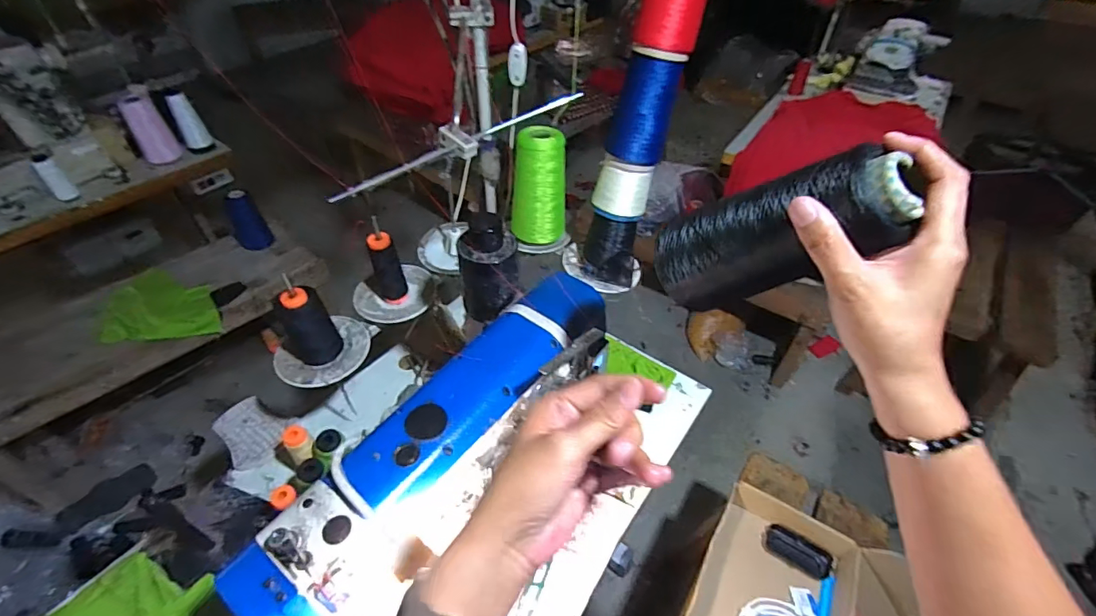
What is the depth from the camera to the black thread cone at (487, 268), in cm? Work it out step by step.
Edge pixels: (478, 212), (490, 321)
Real size across the line of sight: about 13.5 cm
Size in pixels = sqrt((490 - 478)^2 + (321 - 212)^2) = 110 px
Focal length: about 480 px
Depth = focal length * real size / size in pixels = 480 * 13.5 / 110 = 58.9 cm
